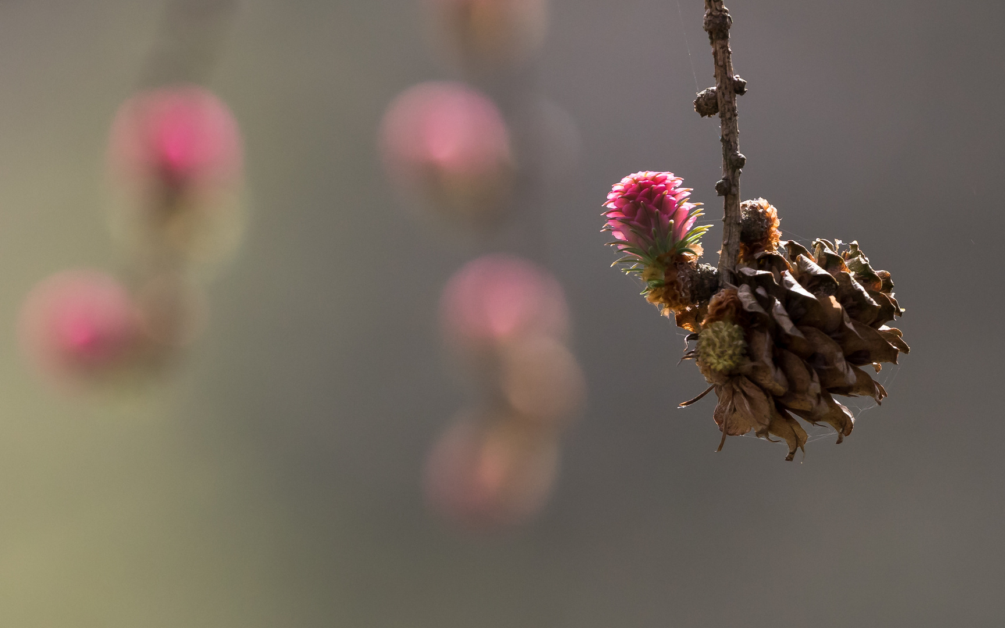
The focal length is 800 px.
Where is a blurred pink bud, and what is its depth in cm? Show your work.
Pixel: (448, 147)
Opposite edges: (400, 96), (501, 206)
Span in pixels = √((501 - 400)² + (206 - 96)²) = 149 px
Real span ≈ 1.4 cm
Distance = focal length · real span / span in pixels = 800 · 1.4 / 149 = 7.5 cm
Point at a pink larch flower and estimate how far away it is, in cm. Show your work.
Pixel: (491, 473)
Opposite edges: (424, 489), (558, 454)
Span in pixels = √((558 - 424)² + (489 - 454)²) = 138 px
Real span ≈ 1.3 cm
Distance = focal length · real span / span in pixels = 800 · 1.3 / 138 = 7.5 cm
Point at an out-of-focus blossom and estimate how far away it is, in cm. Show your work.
Pixel: (177, 176)
Opposite edges: (171, 88), (185, 262)
Span in pixels = √((185 - 171)² + (262 - 88)²) = 175 px
Real span ≈ 1.5 cm
Distance = focal length · real span / span in pixels = 800 · 1.5 / 175 = 6.9 cm
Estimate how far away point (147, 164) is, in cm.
6.8
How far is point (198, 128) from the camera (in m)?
0.071
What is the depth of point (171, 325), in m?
0.071
